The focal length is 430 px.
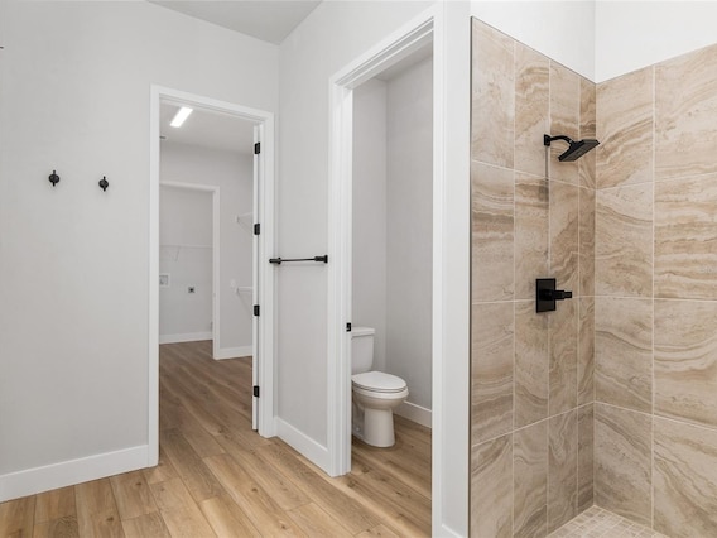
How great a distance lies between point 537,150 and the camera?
6.11 feet

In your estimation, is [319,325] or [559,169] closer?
[559,169]

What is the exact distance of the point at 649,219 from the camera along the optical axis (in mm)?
1958

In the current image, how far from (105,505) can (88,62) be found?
7.46 feet

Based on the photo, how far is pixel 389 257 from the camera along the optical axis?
349 cm

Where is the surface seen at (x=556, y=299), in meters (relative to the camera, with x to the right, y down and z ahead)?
(0.85, 0.13, 1.89)

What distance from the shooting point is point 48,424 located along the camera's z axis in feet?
7.04

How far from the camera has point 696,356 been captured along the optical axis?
5.97 ft

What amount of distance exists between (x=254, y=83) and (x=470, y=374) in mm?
2340

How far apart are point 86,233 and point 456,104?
6.49 ft

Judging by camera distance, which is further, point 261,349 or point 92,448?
point 261,349

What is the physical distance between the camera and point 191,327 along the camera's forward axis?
21.5ft

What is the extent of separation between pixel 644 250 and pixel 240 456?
2410mm

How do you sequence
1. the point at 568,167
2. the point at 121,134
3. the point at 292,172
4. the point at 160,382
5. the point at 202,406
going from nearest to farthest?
the point at 568,167, the point at 121,134, the point at 292,172, the point at 202,406, the point at 160,382

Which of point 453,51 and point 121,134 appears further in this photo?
point 121,134

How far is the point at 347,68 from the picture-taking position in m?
2.29

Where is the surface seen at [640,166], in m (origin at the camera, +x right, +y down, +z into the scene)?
(1.26, -0.46, 1.99)

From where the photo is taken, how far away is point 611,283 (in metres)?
2.08

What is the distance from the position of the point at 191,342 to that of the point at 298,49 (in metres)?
4.87

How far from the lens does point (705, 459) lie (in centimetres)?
179

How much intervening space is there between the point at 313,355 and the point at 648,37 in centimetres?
228

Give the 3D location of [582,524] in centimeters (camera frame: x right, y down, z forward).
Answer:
(101, 116, 200)

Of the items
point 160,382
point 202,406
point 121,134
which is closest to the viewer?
point 121,134
